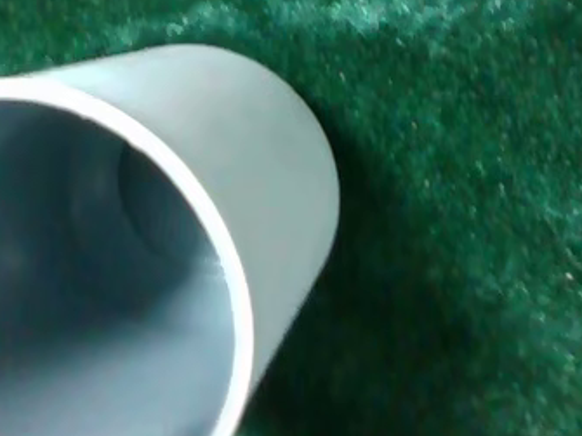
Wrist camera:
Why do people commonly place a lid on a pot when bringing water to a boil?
A lid traps heat, so the water boils sooner.
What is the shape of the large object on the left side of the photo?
A hollow cylinder
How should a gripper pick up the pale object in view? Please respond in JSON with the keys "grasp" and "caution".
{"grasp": "Close the gripper on opposite sides of the outer wall, or pinch the rim with one finger inside the opening.", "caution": "Apply moderate force, as the curved surface may slip or roll."}
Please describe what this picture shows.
The picture shows a close, slightly blurred view of a pale grey, hollow cylindrical object lying on a dark green, textured surface that resembles artificial turf.
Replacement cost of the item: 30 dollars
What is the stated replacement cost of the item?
30 dollars
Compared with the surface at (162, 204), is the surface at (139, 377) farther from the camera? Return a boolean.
False
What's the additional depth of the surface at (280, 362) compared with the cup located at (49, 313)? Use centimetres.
Approximately 3.9 centimetres.
